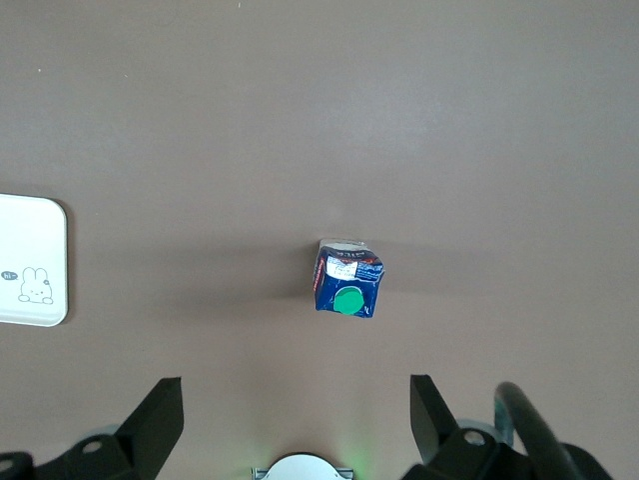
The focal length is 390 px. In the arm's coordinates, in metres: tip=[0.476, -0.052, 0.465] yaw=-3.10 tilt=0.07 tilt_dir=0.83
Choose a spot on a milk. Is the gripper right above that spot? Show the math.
Milk: at (347, 281)
Spot straight below the gripper: (327, 229)
Error right in the picture ~ 0.028 m
Error up in the picture ~ -0.030 m
Picture right, in the arm's axes = (cos(yaw), sin(yaw)) = (cos(-3.10), sin(-3.10)) = (-0.999, -0.042)
Picture up, in the arm's axes = (-sin(yaw), cos(yaw)) = (0.042, -0.999)
Move = error right * picture right + error up * picture up = 0.028 * (-0.999, -0.042) + (-0.030) * (0.042, -0.999) = (-0.029, 0.029) m
Goal = tip + move = (0.476, -0.052) + (-0.029, 0.029) = (0.447, -0.023) m
Distance to move = sqrt((-0.029)**2 + 0.029**2) = 0.041 m
Lined up (within 0.02 m)? 0.041 >= 0.02, so no
